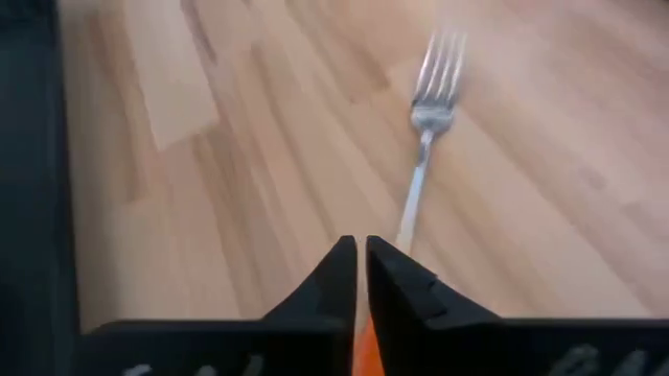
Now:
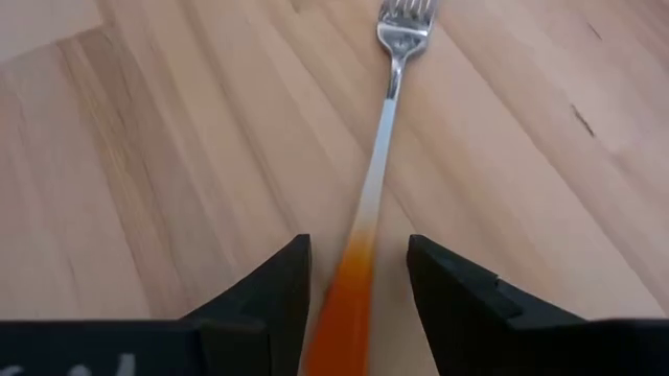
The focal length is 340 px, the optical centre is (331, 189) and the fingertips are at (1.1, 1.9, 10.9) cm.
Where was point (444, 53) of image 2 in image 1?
[465, 129]
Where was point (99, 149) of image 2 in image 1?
[214, 209]
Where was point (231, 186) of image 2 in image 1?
[300, 232]
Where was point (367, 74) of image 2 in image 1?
[402, 149]
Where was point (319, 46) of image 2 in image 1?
[367, 129]
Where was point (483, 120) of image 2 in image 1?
[497, 180]
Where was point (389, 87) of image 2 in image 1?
[419, 158]
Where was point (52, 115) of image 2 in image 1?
[186, 185]
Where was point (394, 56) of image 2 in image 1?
[424, 135]
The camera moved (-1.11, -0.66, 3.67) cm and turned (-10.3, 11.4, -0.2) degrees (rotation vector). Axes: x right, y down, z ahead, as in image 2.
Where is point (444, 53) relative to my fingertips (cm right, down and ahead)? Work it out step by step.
Match in image 1: (465, 129)
Lens distortion: small
With the camera's turn undone = (465, 129) rotated by (10.3, -11.4, 0.2) degrees = (396, 69)
Parallax in x = 396 - 444 = -48 px
Pixels from centre = 396 - 331 = 65 px
Depth = (focal length * move right - pixels from centre * move ahead) / parallax = (340 * (-1.11) - 65 * 3.67) / (-48) = (-377.4 - 238.55) / (-48) = -615.95 / (-48) = 12.8 cm
Right of the camera = (x - centre x) * depth / focal length = (444 - 331) * 12.8 / 340 = 4.3 cm
Down from the camera = (y - centre y) * depth / focal length = (53 - 189) * 12.8 / 340 = -5.1 cm
Offset = (right, down, depth) - fingertips = (4.3, -5.1, 12.8) - (1.1, 1.9, 10.9) = (3.2, -7.0, 1.9) cm
Would the fingertips close on that exact spot? no
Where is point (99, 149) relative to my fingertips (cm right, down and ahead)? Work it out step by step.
Match in image 1: (214, 209)
Lens distortion: small
With the camera's turn undone = (214, 209) rotated by (10.3, -11.4, 0.2) degrees = (130, 146)
Parallax in x = 130 - 99 = 31 px
Pixels from centre = 130 - 331 = -201 px
Depth = (focal length * move right - pixels from centre * move ahead) / parallax = (340 * (-1.11) - (-201) * 3.67) / 31 = (-377.4 - (-737.67)) / 31 = 360.27 / 31 = 11.6 cm
Right of the camera = (x - centre x) * depth / focal length = (99 - 331) * 11.6 / 340 = -7.9 cm
Down from the camera = (y - centre y) * depth / focal length = (149 - 189) * 11.6 / 340 = -1.4 cm
Offset = (right, down, depth) - fingertips = (-7.9, -1.4, 11.6) - (1.1, 1.9, 10.9) = (-9.0, -3.3, 0.7) cm
Would the fingertips close on that exact spot? no
